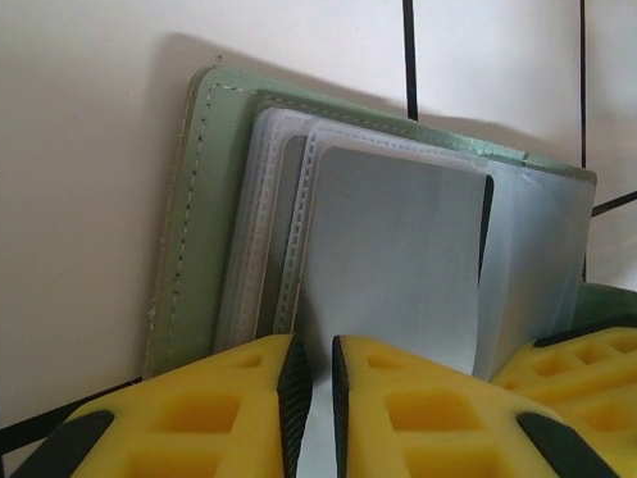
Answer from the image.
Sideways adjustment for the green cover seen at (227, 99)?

Maybe 1.5 centimeters left.

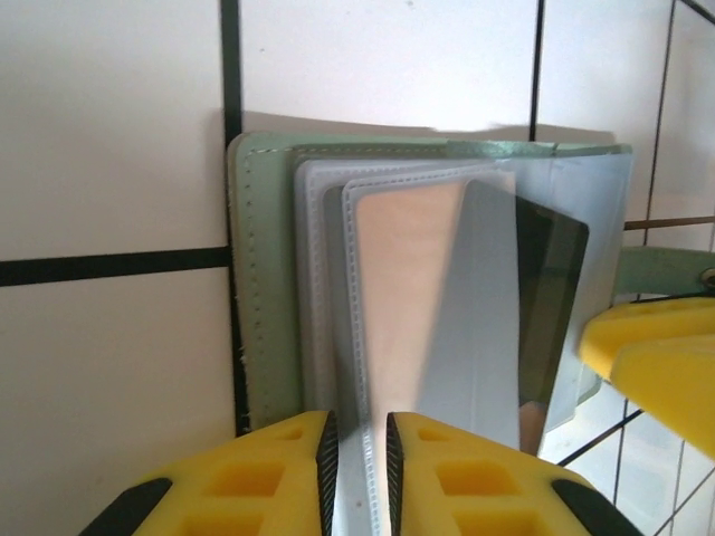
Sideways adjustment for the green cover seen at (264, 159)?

Maybe 1.9 centimeters left.

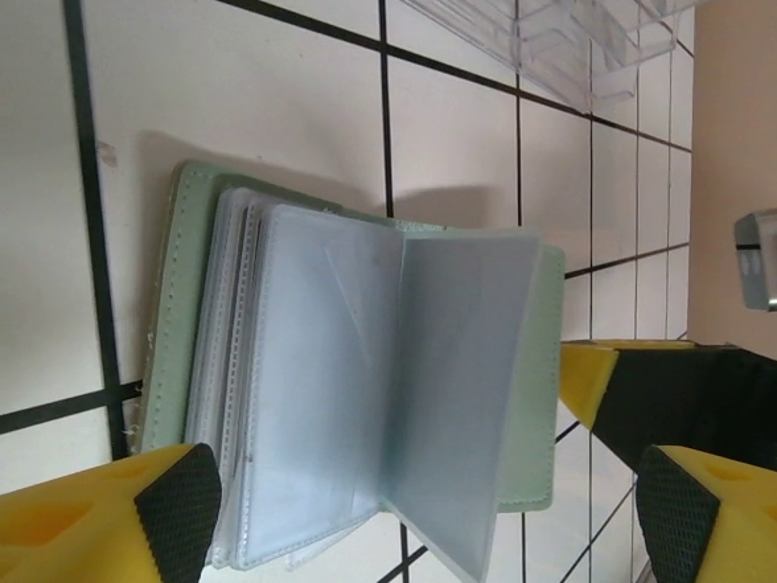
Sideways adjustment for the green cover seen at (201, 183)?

Maybe 5.9 centimeters left.

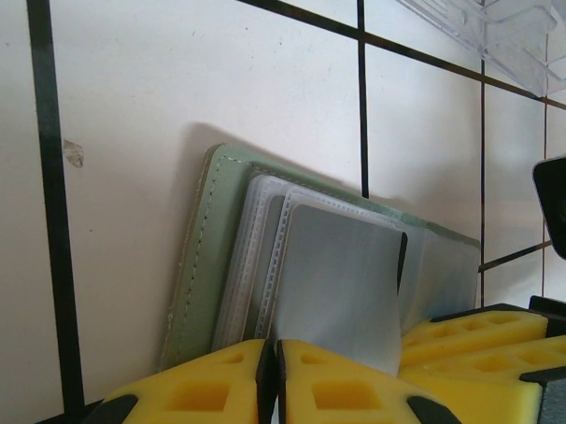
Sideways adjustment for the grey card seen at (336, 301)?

Maybe 1.9 centimeters right.

